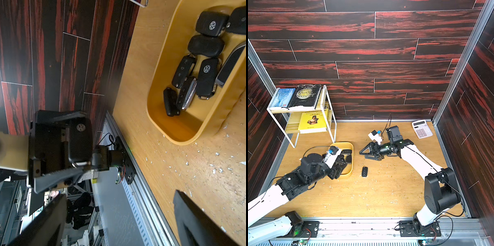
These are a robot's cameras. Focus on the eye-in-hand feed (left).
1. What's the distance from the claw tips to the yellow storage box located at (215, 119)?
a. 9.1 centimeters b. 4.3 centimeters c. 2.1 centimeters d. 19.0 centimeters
d.
